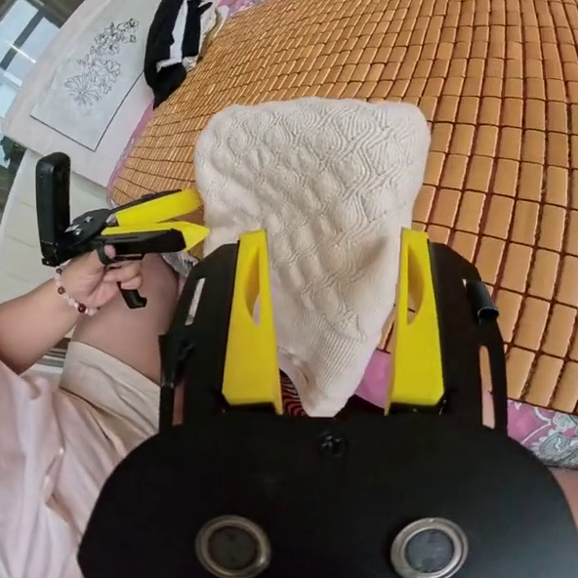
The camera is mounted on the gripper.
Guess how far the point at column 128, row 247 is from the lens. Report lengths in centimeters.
24.7 cm

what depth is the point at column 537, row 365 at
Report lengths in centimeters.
16.8 cm

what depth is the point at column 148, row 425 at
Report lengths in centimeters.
37.1 cm

